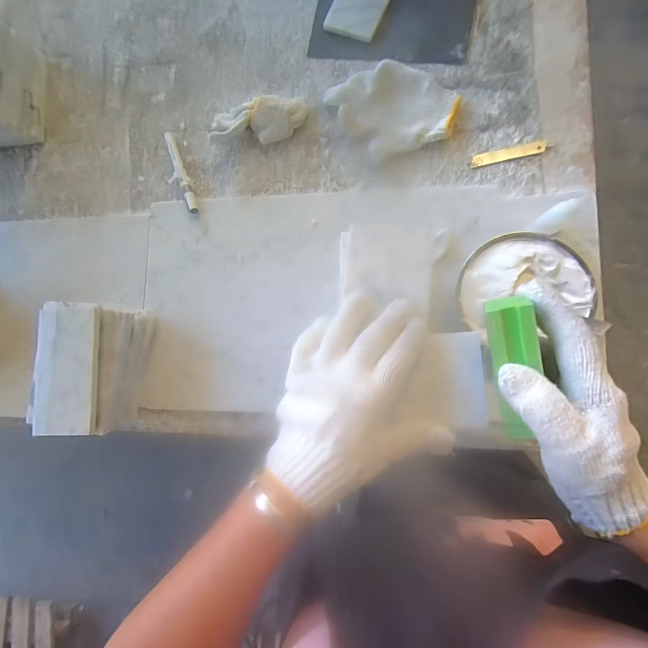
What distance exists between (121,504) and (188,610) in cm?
128.4

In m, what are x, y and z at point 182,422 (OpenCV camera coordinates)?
(-0.201, 0.139, 0.535)

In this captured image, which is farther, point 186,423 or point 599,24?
point 599,24

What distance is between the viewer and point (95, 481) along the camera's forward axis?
4.285 feet

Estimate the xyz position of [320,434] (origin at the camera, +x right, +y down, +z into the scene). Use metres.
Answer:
(-0.002, 0.078, 0.269)

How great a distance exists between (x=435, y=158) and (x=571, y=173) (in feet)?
0.577

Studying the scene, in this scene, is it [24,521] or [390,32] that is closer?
[390,32]

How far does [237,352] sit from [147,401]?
5.58 inches

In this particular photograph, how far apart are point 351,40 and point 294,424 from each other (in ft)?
1.819

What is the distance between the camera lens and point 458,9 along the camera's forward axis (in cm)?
52.0

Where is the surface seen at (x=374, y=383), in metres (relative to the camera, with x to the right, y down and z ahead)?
(0.037, 0.044, 0.276)

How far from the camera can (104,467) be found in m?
1.315

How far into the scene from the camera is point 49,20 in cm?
62.4

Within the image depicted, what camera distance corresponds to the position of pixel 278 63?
563 mm

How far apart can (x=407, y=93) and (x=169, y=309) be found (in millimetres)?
442

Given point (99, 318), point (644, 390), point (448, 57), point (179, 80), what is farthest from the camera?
point (644, 390)

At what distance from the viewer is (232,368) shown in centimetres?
53.6

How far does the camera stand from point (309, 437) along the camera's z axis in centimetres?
27.4

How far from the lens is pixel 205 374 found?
53.9 centimetres

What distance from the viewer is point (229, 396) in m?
0.534

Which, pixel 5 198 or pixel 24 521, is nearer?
pixel 5 198

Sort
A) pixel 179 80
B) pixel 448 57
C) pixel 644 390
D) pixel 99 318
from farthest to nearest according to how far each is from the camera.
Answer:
pixel 644 390, pixel 179 80, pixel 448 57, pixel 99 318

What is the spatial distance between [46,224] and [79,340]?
0.256 metres
